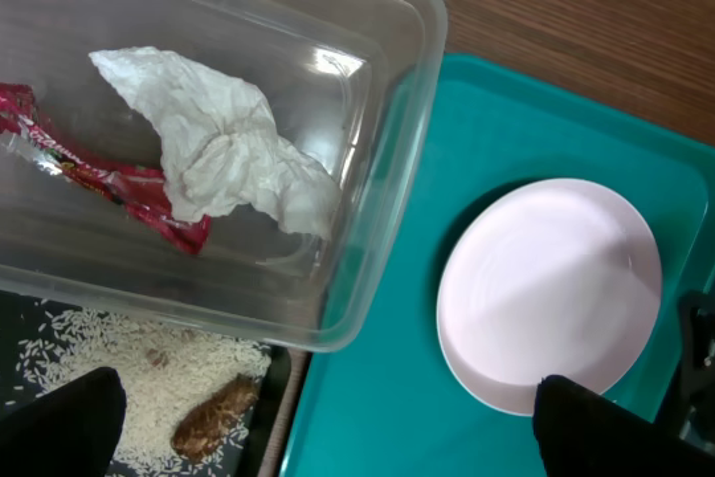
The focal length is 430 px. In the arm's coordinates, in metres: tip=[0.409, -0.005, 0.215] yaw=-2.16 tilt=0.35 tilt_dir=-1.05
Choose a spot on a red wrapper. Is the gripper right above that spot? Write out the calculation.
Red wrapper: at (131, 184)
Spot straight below the gripper: (281, 243)
Gap right in the picture ~ -0.090 m
Gap up in the picture ~ 0.042 m
Picture right, in the arm's axes = (cos(yaw), sin(yaw)) = (cos(-2.16), sin(-2.16)) = (-0.556, -0.831)
Picture up, in the arm's axes = (-sin(yaw), cos(yaw)) = (0.831, -0.556)
Move = gap right * picture right + gap up * picture up = -0.090 * (-0.556, -0.831) + 0.042 * (0.831, -0.556) = (0.085, 0.051) m
Goal = tip + move = (0.409, -0.005) + (0.085, 0.051) = (0.494, 0.046) m
Length of the move = sqrt(0.085**2 + 0.051**2) = 0.099 m
Lined up (within 0.02 m)? 0.099 >= 0.02, so no
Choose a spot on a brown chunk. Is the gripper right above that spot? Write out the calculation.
Brown chunk: at (211, 419)
Spot straight below the gripper: (281, 243)
Gap right in the picture ~ -0.052 m
Gap up in the picture ~ -0.122 m
Picture right, in the arm's axes = (cos(yaw), sin(yaw)) = (cos(-2.16), sin(-2.16)) = (-0.556, -0.831)
Picture up, in the arm's axes = (-sin(yaw), cos(yaw)) = (0.831, -0.556)
Move = gap right * picture right + gap up * picture up = -0.052 * (-0.556, -0.831) + (-0.122) * (0.831, -0.556) = (-0.072, 0.111) m
Goal = tip + move = (0.409, -0.005) + (-0.072, 0.111) = (0.337, 0.106) m
Length of the move = sqrt((-0.072)**2 + 0.111**2) = 0.132 m
Lined up (within 0.02 m)? 0.132 >= 0.02, so no
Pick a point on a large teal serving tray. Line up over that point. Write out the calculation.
Large teal serving tray: at (389, 422)
Spot straight below the gripper: (281, 243)
Gap right in the picture ~ 0.085 m
Gap up in the picture ~ -0.147 m
Picture right, in the arm's axes = (cos(yaw), sin(yaw)) = (cos(-2.16), sin(-2.16)) = (-0.556, -0.831)
Picture up, in the arm's axes = (-sin(yaw), cos(yaw)) = (0.831, -0.556)
Move = gap right * picture right + gap up * picture up = 0.085 * (-0.556, -0.831) + (-0.147) * (0.831, -0.556) = (-0.169, 0.011) m
Goal = tip + move = (0.409, -0.005) + (-0.169, 0.011) = (0.240, 0.006) m
Length of the move = sqrt((-0.169)**2 + 0.011**2) = 0.169 m
Lined up before the move (within 0.02 m)? 0.169 >= 0.02, so no
